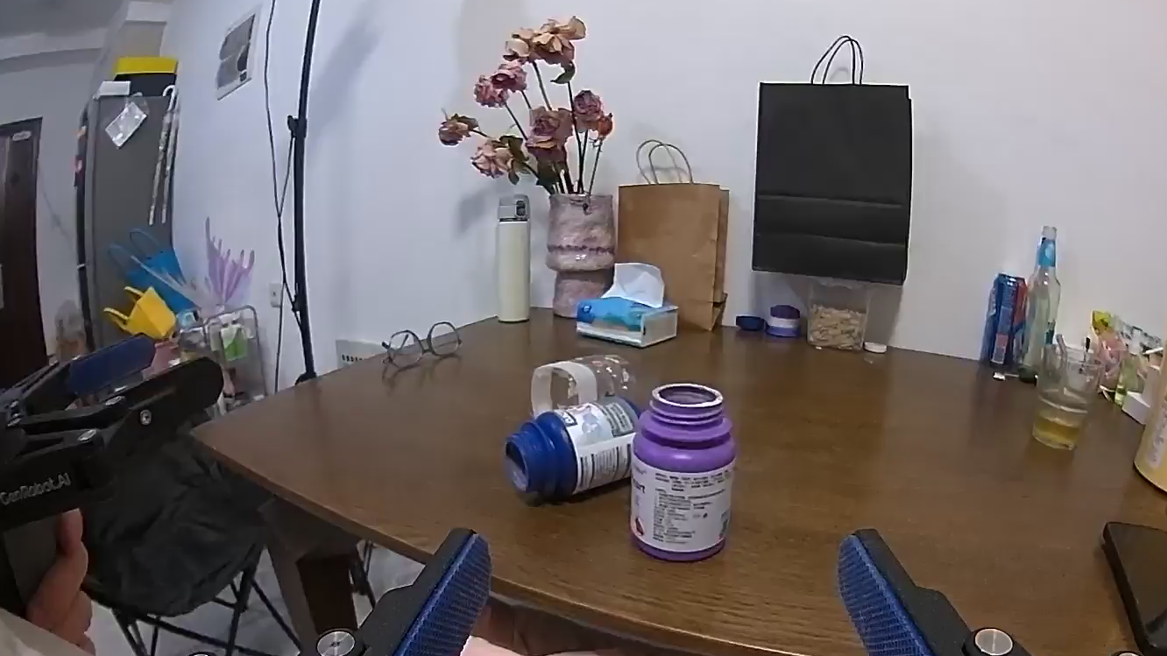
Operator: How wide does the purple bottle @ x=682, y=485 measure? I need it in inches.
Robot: approximately 2.4 inches
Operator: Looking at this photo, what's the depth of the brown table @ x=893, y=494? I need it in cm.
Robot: approximately 41.2 centimetres
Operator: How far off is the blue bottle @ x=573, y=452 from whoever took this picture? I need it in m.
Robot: approximately 0.367 metres
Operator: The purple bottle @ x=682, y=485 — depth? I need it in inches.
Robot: approximately 12.1 inches
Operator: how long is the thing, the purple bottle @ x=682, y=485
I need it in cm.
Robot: approximately 11.2 centimetres
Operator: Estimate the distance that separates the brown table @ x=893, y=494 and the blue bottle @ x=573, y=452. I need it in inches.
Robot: approximately 10.2 inches
